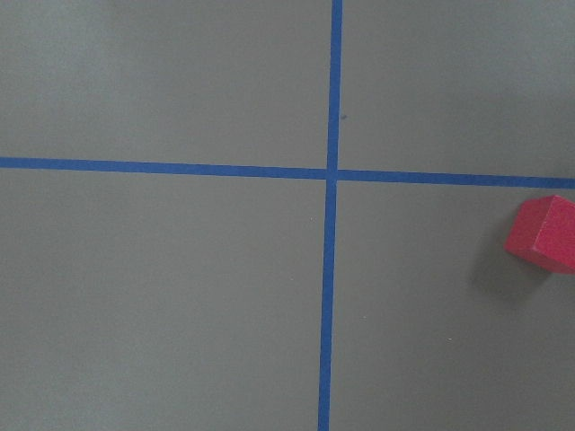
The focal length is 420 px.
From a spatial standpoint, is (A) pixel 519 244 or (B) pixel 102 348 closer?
(A) pixel 519 244

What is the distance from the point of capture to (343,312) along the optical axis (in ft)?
1.249

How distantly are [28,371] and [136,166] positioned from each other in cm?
21.4

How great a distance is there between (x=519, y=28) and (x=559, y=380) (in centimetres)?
32.6

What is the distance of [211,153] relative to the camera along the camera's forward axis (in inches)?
15.38

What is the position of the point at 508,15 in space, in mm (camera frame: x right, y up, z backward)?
(209, 190, -391)

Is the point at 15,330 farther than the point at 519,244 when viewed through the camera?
Yes

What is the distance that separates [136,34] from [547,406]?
51.3 cm

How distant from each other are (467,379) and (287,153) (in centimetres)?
26.2

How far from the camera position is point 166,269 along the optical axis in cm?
38.6

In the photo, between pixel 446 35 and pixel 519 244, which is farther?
pixel 446 35

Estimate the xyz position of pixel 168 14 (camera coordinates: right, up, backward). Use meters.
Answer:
(-0.114, 0.194, -0.399)

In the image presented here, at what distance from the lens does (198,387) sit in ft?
1.247

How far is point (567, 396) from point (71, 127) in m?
0.519

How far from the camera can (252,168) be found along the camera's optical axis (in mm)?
389

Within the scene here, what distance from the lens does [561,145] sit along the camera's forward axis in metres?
0.384

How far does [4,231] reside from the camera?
1.283 feet

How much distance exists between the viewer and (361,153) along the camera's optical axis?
0.388 meters

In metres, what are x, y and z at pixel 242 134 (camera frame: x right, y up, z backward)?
(-0.043, 0.078, -0.391)

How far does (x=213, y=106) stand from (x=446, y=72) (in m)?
0.220

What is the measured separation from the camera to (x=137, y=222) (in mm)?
389
